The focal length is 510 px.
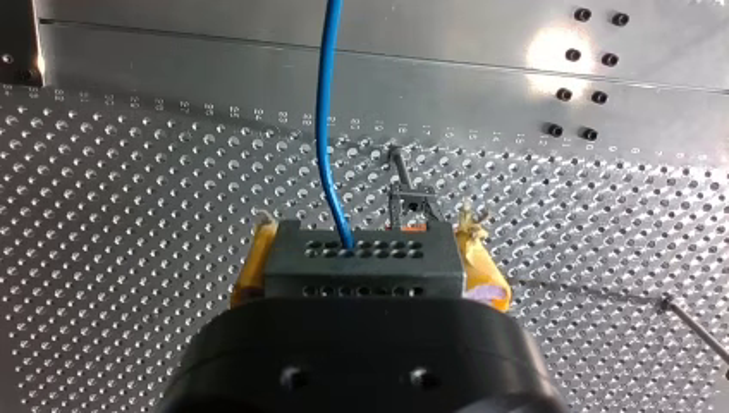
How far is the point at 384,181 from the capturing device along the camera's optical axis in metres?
0.45

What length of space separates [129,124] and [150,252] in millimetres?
117

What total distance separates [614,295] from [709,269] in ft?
0.30

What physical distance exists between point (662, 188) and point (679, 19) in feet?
0.46

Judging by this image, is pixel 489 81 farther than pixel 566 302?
No

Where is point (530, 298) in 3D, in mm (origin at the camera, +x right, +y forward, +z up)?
(161, 496, -83)

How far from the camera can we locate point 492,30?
404mm

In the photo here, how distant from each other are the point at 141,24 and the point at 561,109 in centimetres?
34.1

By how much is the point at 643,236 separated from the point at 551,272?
0.290 feet

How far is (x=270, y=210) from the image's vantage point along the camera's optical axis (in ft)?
1.50

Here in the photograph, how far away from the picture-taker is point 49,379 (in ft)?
1.71

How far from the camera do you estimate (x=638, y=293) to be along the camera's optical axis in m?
0.50

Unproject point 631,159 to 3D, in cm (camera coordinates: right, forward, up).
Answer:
(23.2, 44.7, 4.6)

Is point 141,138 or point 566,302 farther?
point 566,302

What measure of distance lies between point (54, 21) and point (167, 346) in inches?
11.92

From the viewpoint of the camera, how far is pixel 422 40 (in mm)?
406

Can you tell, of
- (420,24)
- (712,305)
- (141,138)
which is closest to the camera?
(420,24)

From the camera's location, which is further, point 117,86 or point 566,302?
point 566,302

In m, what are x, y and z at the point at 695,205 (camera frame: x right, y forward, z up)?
(0.299, 0.464, 0.006)

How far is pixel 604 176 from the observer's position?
0.45 m

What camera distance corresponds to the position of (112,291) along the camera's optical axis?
0.48 metres

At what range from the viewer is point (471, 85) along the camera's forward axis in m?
0.42

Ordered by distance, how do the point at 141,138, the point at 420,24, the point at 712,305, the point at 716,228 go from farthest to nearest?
the point at 712,305, the point at 716,228, the point at 141,138, the point at 420,24
